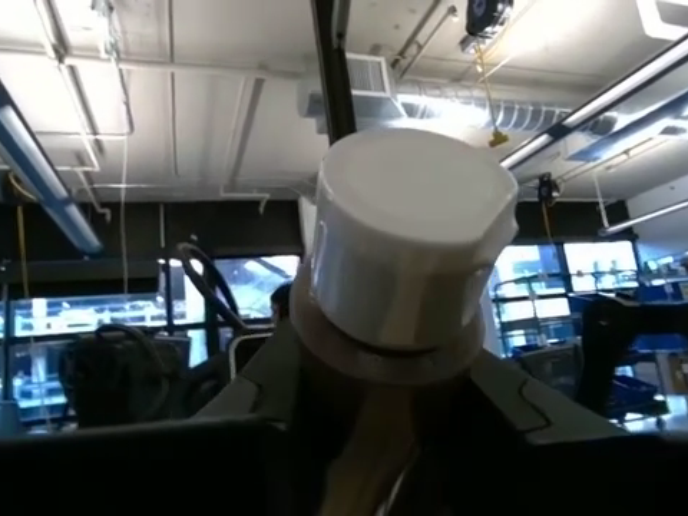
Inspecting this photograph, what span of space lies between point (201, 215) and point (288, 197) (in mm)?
929

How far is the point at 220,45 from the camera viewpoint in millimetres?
2938

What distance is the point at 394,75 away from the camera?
3.292 m

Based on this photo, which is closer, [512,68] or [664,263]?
[512,68]

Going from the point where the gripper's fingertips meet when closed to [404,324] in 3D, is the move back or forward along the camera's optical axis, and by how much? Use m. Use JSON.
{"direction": "back", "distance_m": 0.038}

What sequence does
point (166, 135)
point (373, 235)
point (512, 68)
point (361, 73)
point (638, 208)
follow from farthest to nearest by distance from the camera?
point (638, 208) > point (166, 135) > point (512, 68) > point (361, 73) > point (373, 235)

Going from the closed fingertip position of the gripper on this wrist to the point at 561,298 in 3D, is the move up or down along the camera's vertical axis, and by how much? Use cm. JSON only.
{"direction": "down", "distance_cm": 43.1}

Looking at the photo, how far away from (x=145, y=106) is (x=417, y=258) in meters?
3.837

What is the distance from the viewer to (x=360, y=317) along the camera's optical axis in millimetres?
72

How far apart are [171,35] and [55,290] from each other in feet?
8.643

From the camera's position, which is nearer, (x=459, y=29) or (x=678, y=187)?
(x=459, y=29)

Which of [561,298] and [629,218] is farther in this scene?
[629,218]

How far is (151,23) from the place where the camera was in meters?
2.726

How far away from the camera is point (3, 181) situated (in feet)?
13.118

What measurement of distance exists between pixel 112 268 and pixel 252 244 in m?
1.355

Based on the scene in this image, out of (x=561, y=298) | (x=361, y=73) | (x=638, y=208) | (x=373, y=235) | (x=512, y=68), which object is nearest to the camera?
(x=373, y=235)

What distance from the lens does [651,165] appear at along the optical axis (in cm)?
513.1

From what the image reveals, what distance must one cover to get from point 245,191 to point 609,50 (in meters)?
3.350

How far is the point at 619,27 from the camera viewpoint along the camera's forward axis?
3.145 m

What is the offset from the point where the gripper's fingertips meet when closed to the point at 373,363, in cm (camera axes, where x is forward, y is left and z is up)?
(-3.4, 0.4, 0.3)

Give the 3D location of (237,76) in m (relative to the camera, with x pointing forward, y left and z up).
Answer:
(3.169, 0.733, 1.241)

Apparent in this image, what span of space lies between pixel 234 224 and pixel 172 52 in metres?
2.140

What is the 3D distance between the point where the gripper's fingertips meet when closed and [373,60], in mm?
3152

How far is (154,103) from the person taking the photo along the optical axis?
11.147ft

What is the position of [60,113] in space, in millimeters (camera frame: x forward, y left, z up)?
(3312, 2052, 1043)

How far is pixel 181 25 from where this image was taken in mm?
2764

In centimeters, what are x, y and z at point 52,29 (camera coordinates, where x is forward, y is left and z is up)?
(262.5, 167.7, 131.4)
